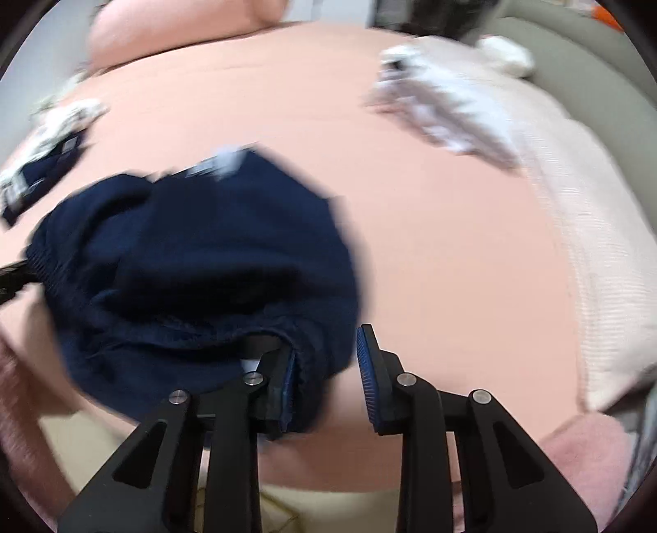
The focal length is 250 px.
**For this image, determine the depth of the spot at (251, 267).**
About 0.131 m.

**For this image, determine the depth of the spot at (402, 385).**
About 0.069 m.

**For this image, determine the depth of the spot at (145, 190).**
About 0.157 m.

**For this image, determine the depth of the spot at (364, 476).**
About 0.105 m.

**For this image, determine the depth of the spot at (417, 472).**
About 0.039 m.

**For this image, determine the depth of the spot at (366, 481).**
About 0.103 m.

